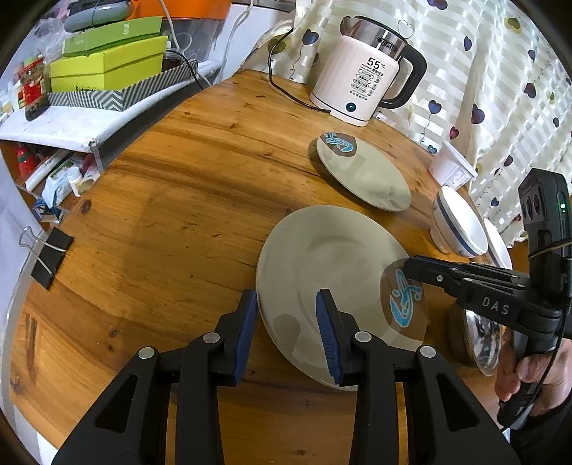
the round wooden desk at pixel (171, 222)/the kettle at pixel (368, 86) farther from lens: the kettle
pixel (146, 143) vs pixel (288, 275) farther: pixel (146, 143)
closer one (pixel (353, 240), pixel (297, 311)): pixel (297, 311)
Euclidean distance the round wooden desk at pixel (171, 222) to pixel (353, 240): 15.2 cm
